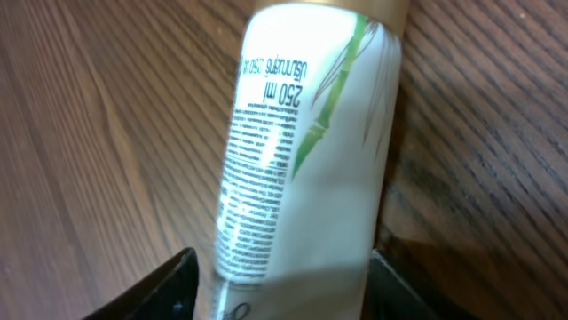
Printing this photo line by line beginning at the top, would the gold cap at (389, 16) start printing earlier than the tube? yes
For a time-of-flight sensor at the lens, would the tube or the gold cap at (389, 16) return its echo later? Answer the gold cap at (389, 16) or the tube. the gold cap
